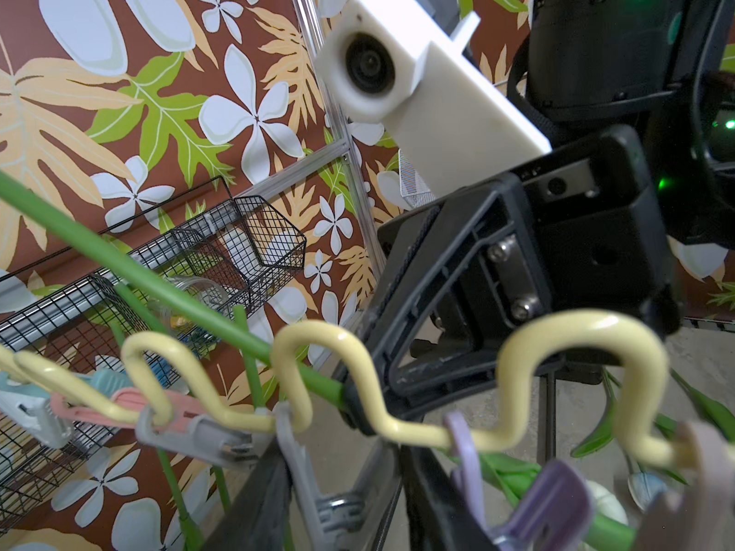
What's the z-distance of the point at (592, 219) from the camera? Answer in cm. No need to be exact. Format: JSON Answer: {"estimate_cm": 10}
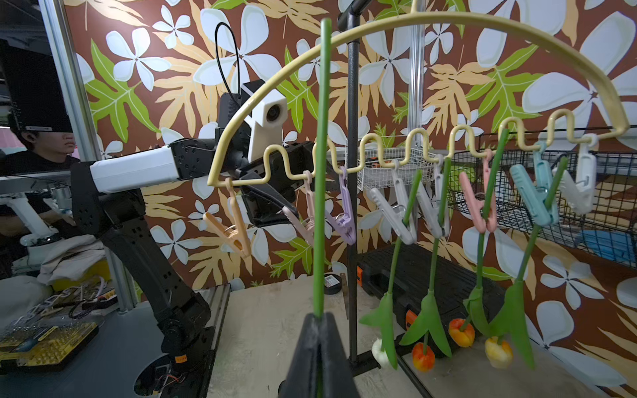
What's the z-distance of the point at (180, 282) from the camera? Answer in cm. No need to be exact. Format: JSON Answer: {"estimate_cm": 48}
